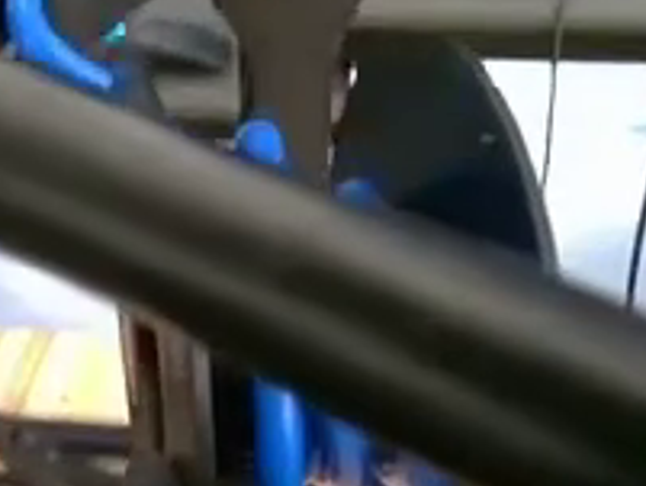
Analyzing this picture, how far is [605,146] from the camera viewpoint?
2803 millimetres

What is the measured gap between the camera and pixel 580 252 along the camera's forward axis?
7.986ft

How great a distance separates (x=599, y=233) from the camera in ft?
8.180

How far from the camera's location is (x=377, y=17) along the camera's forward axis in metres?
0.837

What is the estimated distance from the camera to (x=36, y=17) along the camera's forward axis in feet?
0.446

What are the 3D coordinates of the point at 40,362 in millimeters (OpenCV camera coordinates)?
(-226, 95, 805)

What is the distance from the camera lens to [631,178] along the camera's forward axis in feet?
8.811

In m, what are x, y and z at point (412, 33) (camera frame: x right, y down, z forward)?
(0.062, -0.157, 0.837)

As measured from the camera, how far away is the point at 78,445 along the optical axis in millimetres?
700

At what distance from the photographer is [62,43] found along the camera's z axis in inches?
5.46

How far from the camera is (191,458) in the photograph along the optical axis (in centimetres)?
9.8
